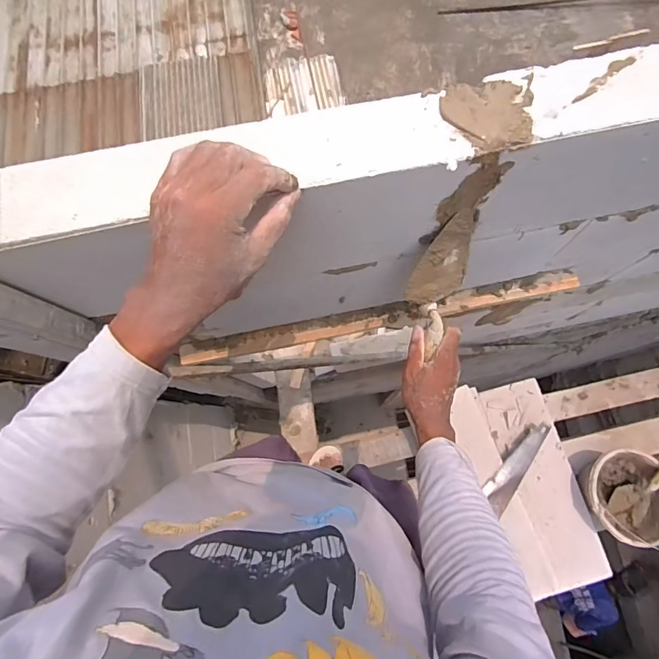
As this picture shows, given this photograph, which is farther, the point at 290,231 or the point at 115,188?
the point at 290,231

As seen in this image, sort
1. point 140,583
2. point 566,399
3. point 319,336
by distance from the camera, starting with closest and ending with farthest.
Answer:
1. point 140,583
2. point 319,336
3. point 566,399

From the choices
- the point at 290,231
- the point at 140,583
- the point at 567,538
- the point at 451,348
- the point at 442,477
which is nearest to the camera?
the point at 140,583

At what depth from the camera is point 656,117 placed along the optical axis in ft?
1.158

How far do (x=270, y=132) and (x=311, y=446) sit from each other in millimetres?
1210

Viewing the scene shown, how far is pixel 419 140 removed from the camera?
370 millimetres

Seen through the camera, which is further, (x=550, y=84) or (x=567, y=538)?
(x=567, y=538)

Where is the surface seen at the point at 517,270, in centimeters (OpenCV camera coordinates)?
(33.9, -10.7, 75.7)

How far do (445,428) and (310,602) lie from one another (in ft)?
1.144

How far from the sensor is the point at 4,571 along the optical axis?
280 millimetres

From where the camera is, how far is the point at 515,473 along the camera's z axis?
1207 mm

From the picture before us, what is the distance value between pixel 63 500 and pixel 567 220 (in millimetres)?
612

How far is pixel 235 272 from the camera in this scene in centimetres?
33.1

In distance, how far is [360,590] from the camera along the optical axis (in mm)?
304

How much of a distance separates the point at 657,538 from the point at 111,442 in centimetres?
144.2

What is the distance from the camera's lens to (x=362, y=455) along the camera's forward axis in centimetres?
142.0

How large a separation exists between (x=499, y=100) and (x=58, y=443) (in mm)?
446

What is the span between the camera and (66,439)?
0.321 meters

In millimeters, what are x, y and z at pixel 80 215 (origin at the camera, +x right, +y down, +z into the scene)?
(-209, -96, 373)

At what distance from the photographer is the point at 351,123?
37.8 centimetres

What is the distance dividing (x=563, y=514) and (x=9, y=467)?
1.353 m

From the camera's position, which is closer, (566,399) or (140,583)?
(140,583)

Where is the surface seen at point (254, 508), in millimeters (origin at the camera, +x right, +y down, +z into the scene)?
(-69, 167, 404)
